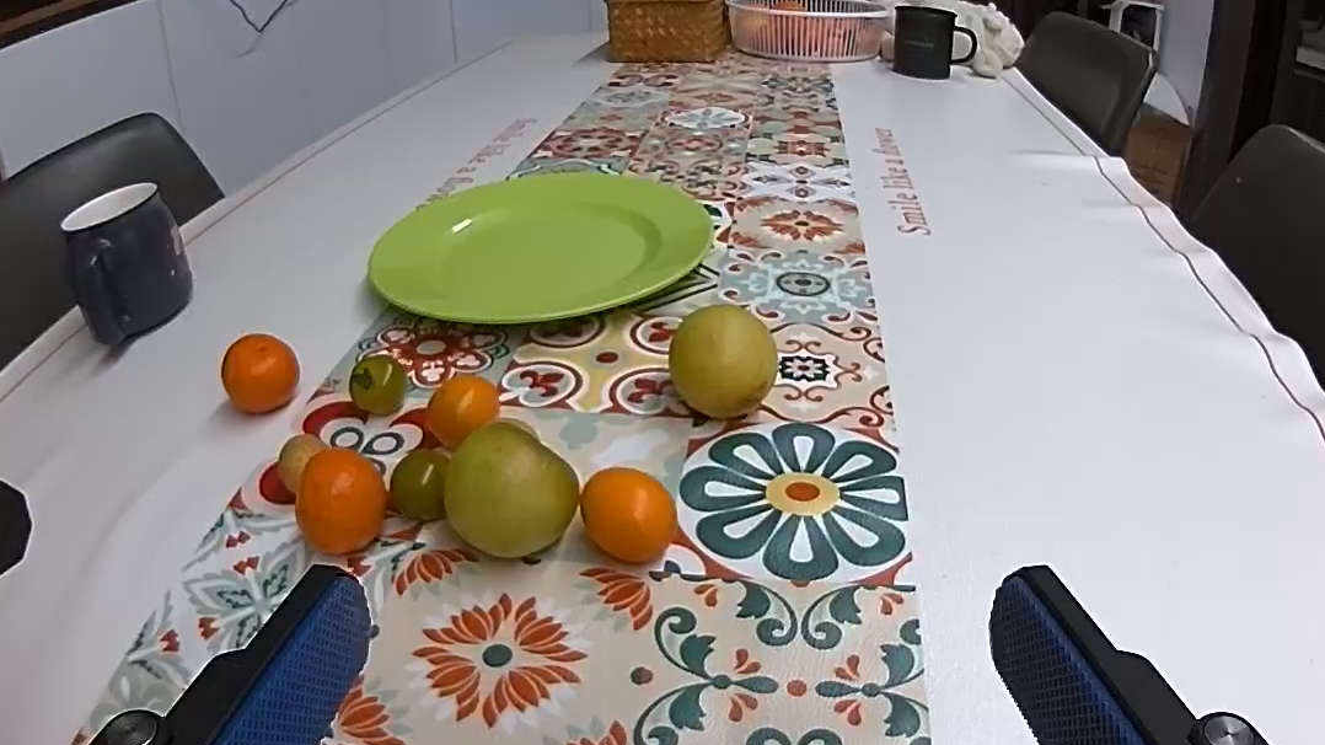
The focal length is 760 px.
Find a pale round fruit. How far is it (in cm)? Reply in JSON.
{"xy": [719, 349], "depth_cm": 31.8}
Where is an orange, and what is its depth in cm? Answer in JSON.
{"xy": [623, 505], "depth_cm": 26.0}
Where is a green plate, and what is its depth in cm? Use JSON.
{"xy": [529, 250], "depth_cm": 48.5}
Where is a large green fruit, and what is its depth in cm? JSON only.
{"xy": [508, 488], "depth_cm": 25.1}
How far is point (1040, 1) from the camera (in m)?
2.050
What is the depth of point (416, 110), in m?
0.863
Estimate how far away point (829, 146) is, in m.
0.681
